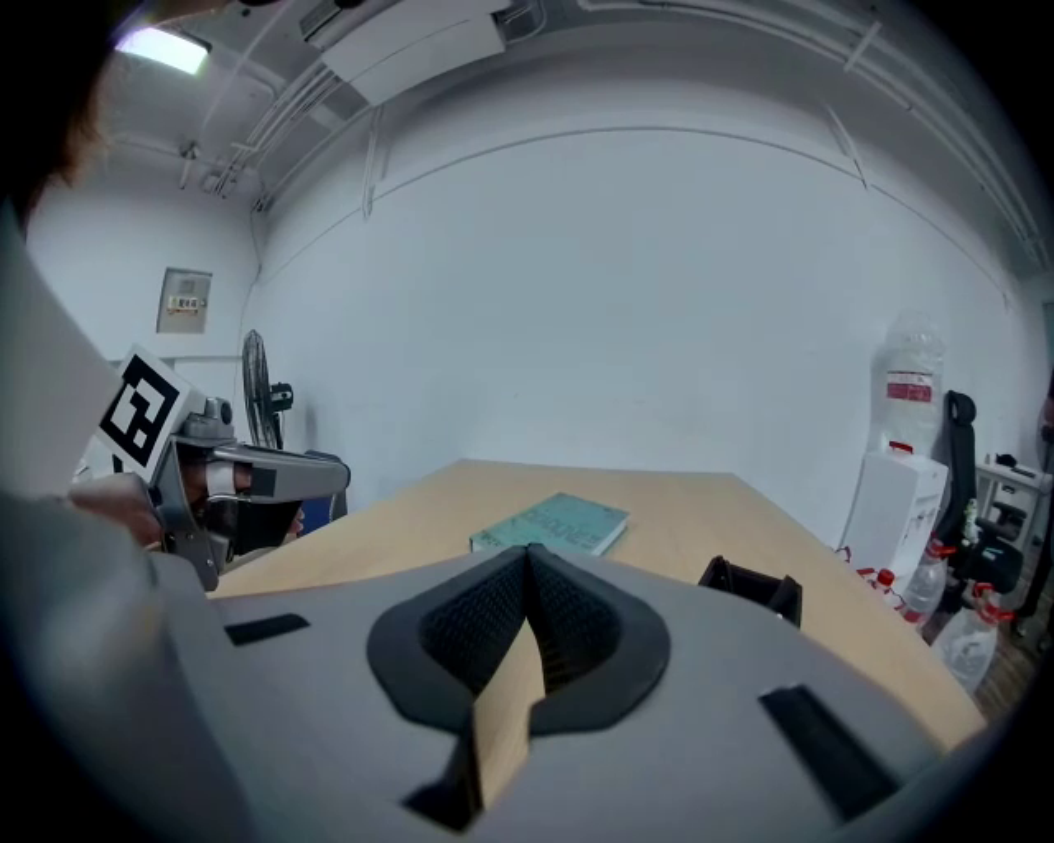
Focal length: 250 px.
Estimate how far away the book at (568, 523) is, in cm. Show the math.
Actual size ≈ 23.6 cm
Edges: (496, 522), (627, 525)
Size in the image = √((627 - 496)² + (525 - 522)²) = 131 px
Distance = focal length · actual size / size in the image = 250 · 23.6 / 131 = 45.0 cm
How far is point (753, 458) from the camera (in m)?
0.665
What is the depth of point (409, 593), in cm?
6.5
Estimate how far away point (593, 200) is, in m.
0.703
